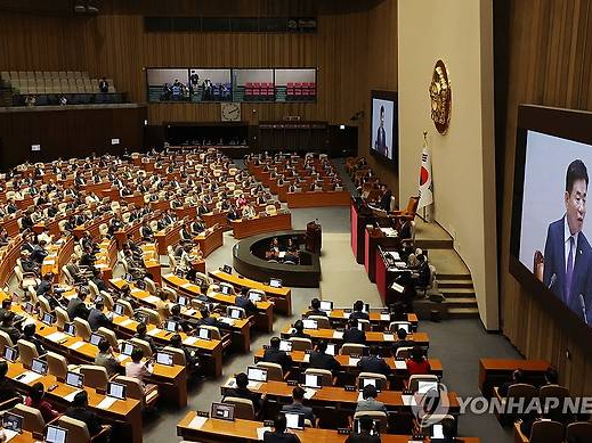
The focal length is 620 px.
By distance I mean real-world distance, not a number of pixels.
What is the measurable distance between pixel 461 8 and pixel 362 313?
277 inches

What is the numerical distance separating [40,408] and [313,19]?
33105 millimetres

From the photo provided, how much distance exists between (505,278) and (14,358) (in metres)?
9.01

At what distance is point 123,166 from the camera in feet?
96.8

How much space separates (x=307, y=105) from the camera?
125 feet

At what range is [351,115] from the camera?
3781 centimetres

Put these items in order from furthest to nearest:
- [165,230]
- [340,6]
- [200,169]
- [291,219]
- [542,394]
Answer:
[340,6]
[200,169]
[291,219]
[165,230]
[542,394]

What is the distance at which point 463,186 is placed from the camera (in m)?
14.1

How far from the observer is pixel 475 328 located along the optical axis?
13.0 m

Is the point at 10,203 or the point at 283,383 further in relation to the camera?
the point at 10,203

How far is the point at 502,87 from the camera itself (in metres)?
12.3

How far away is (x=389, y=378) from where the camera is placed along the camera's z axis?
9.60m

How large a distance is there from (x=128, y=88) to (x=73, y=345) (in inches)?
1155

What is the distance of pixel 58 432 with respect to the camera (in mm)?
7015

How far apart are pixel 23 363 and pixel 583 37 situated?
9.49 metres

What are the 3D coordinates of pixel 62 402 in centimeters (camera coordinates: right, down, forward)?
(-315, 245, 829)

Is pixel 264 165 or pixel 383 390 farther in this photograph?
pixel 264 165

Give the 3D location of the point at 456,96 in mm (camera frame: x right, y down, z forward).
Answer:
(3674, -2871, 14445)

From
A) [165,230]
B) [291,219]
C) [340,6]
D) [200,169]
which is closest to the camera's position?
[165,230]

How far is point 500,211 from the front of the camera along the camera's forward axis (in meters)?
12.5

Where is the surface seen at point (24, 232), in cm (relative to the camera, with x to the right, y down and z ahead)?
(-779, 33, 1759)

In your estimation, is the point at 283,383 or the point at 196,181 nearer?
the point at 283,383

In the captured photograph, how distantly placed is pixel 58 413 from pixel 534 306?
783 centimetres
